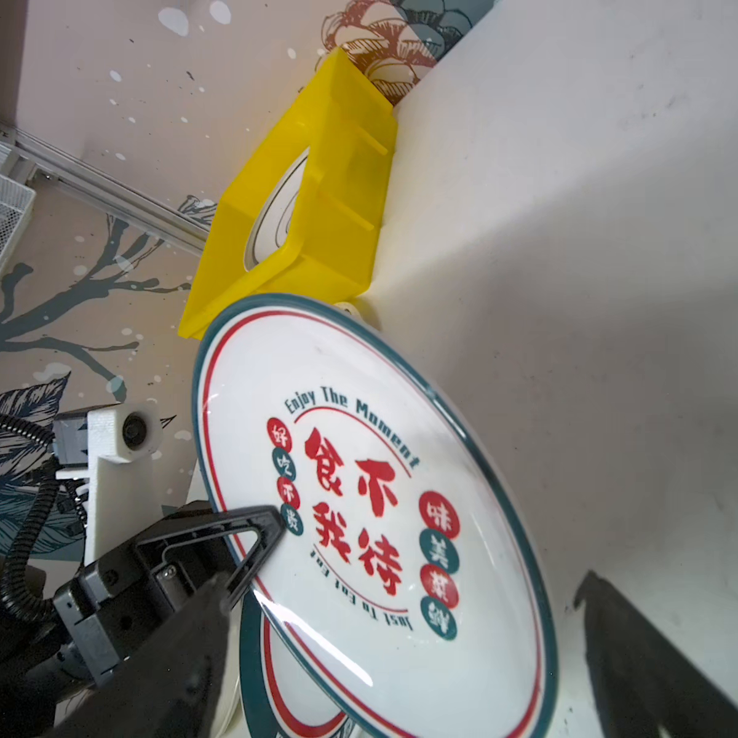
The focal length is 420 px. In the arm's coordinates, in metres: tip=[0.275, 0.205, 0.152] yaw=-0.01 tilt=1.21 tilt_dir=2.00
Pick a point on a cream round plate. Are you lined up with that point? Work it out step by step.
Cream round plate: pixel (398, 588)
Spot straight below the gripper: (512, 605)
Gap right in the image ≈ -0.064 m
Gap up in the image ≈ 0.008 m
Image right, in the arm's axes = (cos(yaw), sin(yaw)) = (cos(-0.01), sin(-0.01)) = (1.000, -0.010)
Image up, in the arm's axes = (-sin(yaw), cos(yaw)) = (0.010, 1.000)
Move = gap right × image right + gap up × image up = -0.064 × (1.000, -0.010) + 0.008 × (0.010, 1.000) = (-0.064, 0.009) m
Target = tip + move = (0.275, 0.205) + (-0.064, 0.009) = (0.211, 0.214) m
Length of the move = √((-0.064)² + 0.009²) = 0.065 m
Lined up (within 0.02 m)? 0.065 ≥ 0.02, so no
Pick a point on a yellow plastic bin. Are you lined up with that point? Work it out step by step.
Yellow plastic bin: pixel (337, 124)
Spot straight below the gripper: (512, 605)
Gap right in the image ≈ -0.138 m
Gap up in the image ≈ 0.396 m
Image right, in the arm's axes = (cos(yaw), sin(yaw)) = (cos(-0.01), sin(-0.01)) = (1.000, -0.010)
Image up, in the arm's axes = (-sin(yaw), cos(yaw)) = (0.010, 1.000)
Move = gap right × image right + gap up × image up = -0.138 × (1.000, -0.010) + 0.396 × (0.010, 1.000) = (-0.134, 0.397) m
Target = tip + move = (0.275, 0.205) + (-0.134, 0.397) = (0.141, 0.602) m
Length of the move = √((-0.134)² + 0.397²) = 0.419 m
Lined up (within 0.02 m)? 0.419 ≥ 0.02, so no
